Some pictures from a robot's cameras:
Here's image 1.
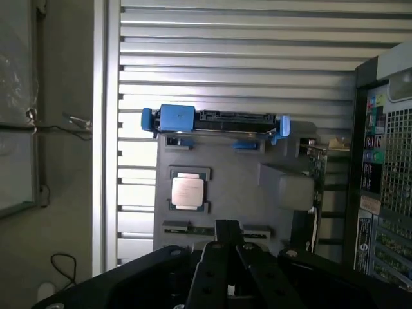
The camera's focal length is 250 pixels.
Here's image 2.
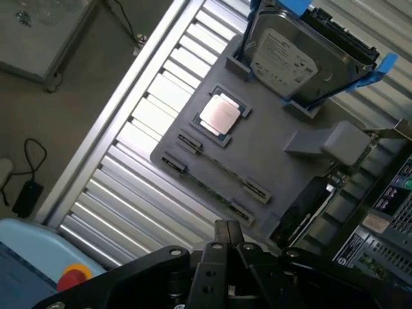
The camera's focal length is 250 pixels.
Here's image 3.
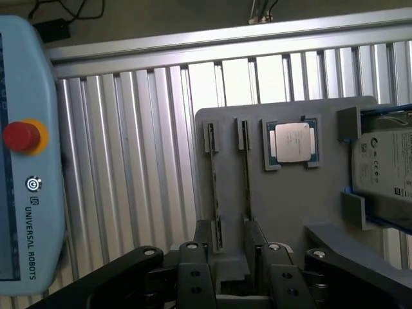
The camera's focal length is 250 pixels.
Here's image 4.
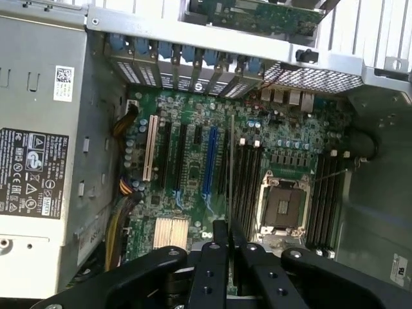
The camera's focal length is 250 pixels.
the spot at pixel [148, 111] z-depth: 13.5 in
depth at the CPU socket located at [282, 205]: 14.6 in
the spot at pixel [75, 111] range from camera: 7.5 in
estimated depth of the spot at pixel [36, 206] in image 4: 7.5 in
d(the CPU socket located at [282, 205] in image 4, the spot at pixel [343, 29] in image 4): 11.3 in
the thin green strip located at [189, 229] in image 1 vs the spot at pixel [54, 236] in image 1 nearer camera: the thin green strip located at [189, 229] in image 1
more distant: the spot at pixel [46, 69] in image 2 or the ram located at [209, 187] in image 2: the spot at pixel [46, 69] in image 2
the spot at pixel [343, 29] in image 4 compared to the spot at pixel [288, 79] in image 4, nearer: the spot at pixel [288, 79] in image 4
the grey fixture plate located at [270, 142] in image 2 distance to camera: 13.3 in
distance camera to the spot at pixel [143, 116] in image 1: 7.7 in
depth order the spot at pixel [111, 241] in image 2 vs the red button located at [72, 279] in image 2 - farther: the spot at pixel [111, 241] in image 2
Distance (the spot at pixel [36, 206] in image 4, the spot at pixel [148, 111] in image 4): 7.4 in
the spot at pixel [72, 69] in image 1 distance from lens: 46.8 in
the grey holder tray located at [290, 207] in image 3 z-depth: 11.5 in
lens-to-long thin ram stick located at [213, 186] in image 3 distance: 11.3 in
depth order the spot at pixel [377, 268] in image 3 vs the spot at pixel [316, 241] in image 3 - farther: the spot at pixel [316, 241] in image 3
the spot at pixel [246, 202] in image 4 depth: 14.3 in
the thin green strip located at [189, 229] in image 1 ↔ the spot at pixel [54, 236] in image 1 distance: 47.1 in
